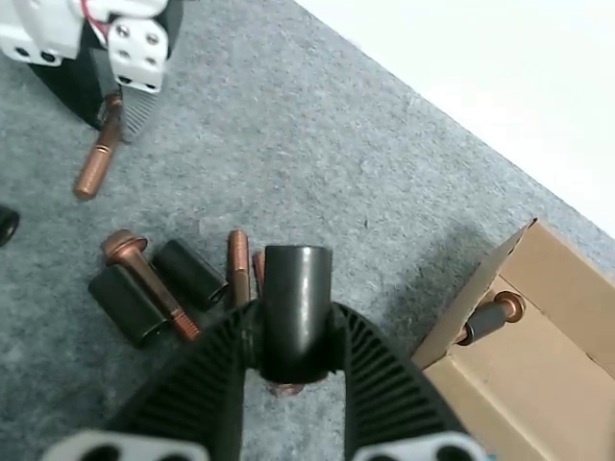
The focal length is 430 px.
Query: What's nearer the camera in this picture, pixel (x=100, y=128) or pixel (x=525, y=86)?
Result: Pixel (x=100, y=128) is closer to the camera.
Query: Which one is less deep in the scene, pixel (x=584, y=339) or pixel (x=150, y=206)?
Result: Pretty sure it's pixel (x=150, y=206).
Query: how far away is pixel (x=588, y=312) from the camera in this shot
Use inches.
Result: Around 11.0 inches.
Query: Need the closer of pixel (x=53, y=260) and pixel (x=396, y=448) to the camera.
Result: The nearer one is pixel (x=396, y=448).
